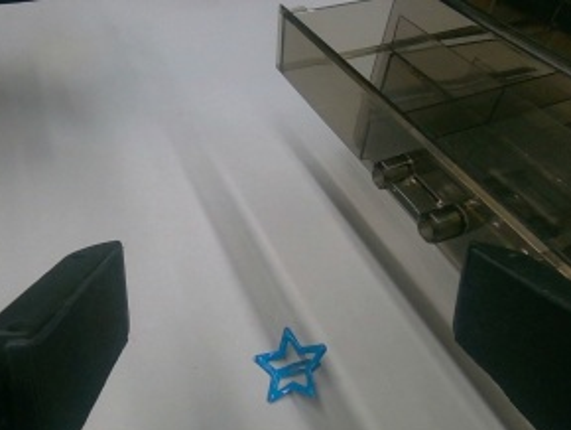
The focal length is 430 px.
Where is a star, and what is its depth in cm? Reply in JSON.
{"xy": [306, 365], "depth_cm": 18.3}
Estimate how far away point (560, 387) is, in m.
0.07
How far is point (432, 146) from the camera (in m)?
0.13
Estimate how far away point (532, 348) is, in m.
0.07
